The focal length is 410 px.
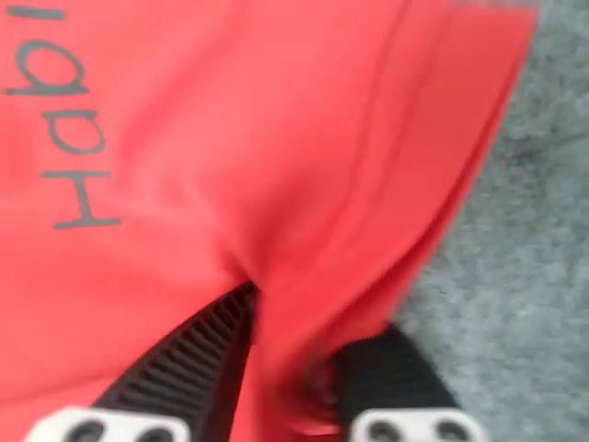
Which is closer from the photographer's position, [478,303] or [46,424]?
[46,424]

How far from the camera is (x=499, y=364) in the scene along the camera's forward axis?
13.0cm

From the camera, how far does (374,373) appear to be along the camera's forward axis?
0.092m

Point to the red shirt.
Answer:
[230, 138]

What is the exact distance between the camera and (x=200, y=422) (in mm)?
78

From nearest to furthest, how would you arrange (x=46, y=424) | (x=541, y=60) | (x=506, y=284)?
(x=46, y=424), (x=541, y=60), (x=506, y=284)

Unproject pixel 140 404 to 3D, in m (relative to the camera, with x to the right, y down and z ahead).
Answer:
(-0.031, 0.035, 0.080)

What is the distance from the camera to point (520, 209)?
0.110m

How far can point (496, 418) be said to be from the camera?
0.139 metres

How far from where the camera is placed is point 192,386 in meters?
0.086

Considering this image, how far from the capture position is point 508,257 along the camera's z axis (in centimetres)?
11.5

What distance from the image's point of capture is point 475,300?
12.1 centimetres

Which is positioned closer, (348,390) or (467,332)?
(348,390)

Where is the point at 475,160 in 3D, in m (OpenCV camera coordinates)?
(0.042, -0.015, 0.101)

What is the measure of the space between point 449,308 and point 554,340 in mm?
35

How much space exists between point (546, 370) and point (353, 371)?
0.077 metres

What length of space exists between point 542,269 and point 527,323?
0.061 feet
